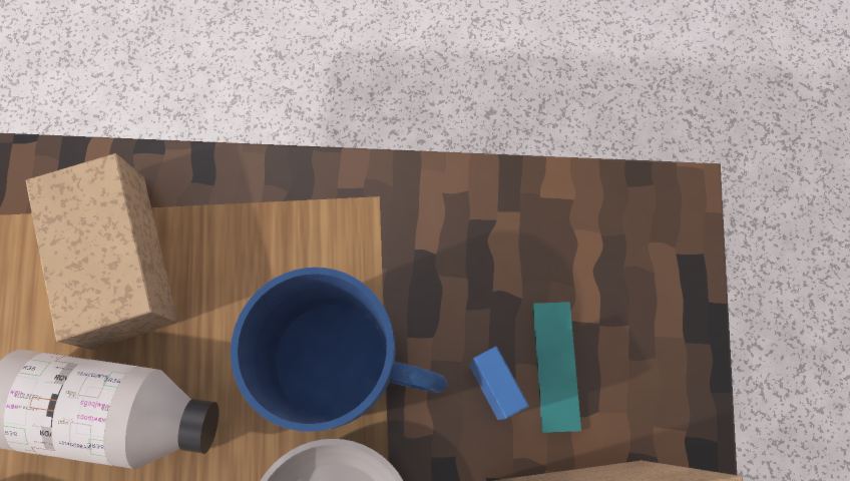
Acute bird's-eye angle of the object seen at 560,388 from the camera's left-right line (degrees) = 88
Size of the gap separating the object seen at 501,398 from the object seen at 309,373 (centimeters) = 1.9
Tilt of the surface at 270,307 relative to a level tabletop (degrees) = 87
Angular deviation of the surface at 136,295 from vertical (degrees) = 90
